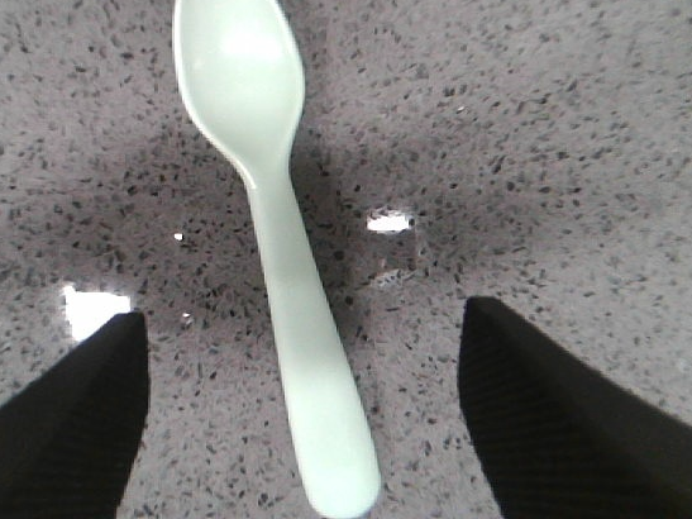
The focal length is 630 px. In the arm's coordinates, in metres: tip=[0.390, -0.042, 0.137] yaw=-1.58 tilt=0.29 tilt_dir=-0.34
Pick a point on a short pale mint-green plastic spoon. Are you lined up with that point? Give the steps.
Short pale mint-green plastic spoon: at (238, 66)
Going straight down, the gripper lands at: (277, 273)
Gap right in the picture ~ -0.012 m
Gap up in the picture ~ 0.058 m
Picture right, in the arm's axes = (cos(yaw), sin(yaw)) = (cos(-1.58), sin(-1.58)) = (-0.009, -1.000)
Picture up, in the arm's axes = (-sin(yaw), cos(yaw)) = (1.000, -0.009)
Move = gap right * picture right + gap up * picture up = -0.012 * (-0.009, -1.000) + 0.058 * (1.000, -0.009) = (0.058, 0.011) m
Goal = tip + move = (0.390, -0.042) + (0.058, 0.011) = (0.448, -0.031) m
Length of the move = sqrt(0.058**2 + 0.011**2) = 0.059 m
Lined up (within 0.02 m)? 0.059 >= 0.02, so no
